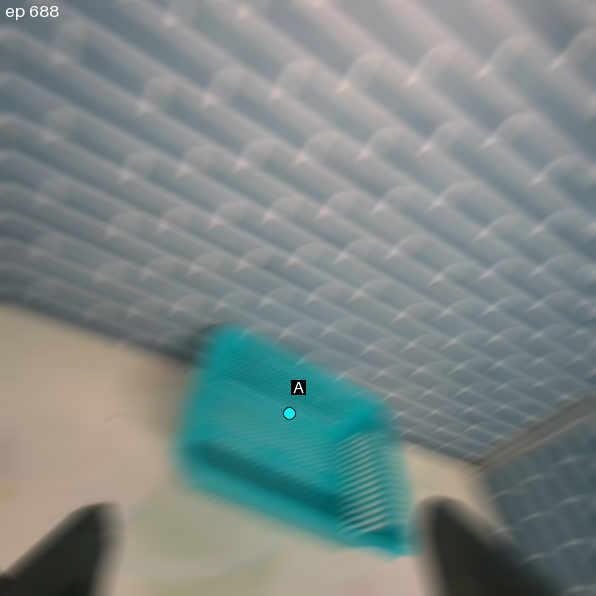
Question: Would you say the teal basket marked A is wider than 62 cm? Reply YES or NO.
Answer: NO

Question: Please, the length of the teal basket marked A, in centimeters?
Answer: around 36.6 cm

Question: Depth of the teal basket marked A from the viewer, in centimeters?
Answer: Estimated at 67.1 cm.

